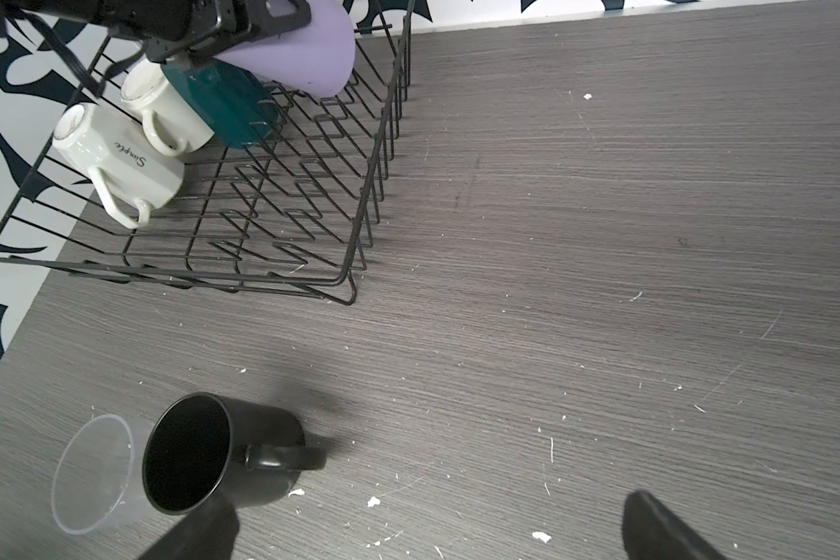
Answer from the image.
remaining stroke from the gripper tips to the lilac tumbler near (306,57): 0.342 metres
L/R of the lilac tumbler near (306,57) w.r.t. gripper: Left
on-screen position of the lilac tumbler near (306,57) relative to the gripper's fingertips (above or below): Above
